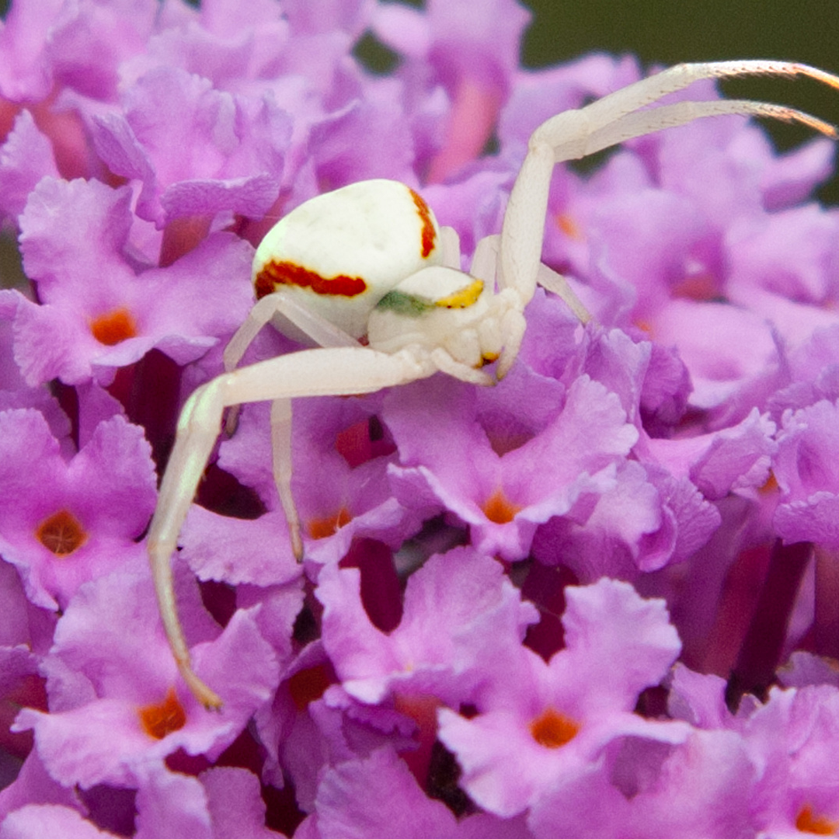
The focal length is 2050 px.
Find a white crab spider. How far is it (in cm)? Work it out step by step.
Position in the image: (404, 297)
Edge pixels: (147, 534), (807, 66)
Apparent span = √((807 − 147)² + (534 − 66)²) = 809 px
True span ≈ 2.6 cm
Distance = focal length × true span ÷ apparent span = 2050 × 2.6 ÷ 809 = 6.6 cm
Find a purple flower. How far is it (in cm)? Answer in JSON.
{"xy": [113, 288], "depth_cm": 6.8}
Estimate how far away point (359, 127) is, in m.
0.076
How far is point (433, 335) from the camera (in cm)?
6.5
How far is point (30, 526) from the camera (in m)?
0.065
